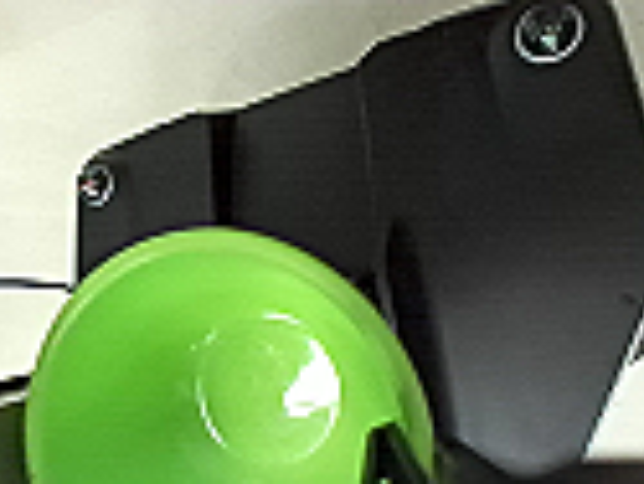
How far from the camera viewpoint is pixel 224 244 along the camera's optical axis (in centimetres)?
15.7

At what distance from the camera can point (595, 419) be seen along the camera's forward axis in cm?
33.3

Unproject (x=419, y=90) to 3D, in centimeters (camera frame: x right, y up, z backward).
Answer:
(9.2, 14.3, -43.4)

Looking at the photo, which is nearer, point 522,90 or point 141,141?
point 522,90

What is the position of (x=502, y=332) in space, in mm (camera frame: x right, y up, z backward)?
(145, -73, -370)

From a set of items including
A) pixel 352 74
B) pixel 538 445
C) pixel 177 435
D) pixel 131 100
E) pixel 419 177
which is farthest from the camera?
pixel 131 100

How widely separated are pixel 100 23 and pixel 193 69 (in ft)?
0.929

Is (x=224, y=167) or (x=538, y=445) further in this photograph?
(x=224, y=167)

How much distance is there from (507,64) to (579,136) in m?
0.090

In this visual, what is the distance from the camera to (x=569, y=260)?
1.188ft

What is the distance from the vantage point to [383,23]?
75.3 cm

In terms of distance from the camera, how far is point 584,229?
1.188ft

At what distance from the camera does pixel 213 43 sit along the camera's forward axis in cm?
88.5

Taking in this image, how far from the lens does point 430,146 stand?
42.1 centimetres

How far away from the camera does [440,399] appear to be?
375 mm

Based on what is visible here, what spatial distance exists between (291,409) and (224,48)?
0.838m

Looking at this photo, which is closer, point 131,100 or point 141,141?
point 141,141

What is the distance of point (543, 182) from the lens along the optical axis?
15.00 inches

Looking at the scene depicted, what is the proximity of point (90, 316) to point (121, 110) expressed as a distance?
3.012ft

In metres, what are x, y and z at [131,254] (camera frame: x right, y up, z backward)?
(-0.066, -0.004, -0.163)

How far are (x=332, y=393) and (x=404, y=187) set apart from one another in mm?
284

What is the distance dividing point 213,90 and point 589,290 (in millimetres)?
740

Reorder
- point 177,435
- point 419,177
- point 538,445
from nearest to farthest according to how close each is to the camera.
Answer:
point 177,435 → point 538,445 → point 419,177
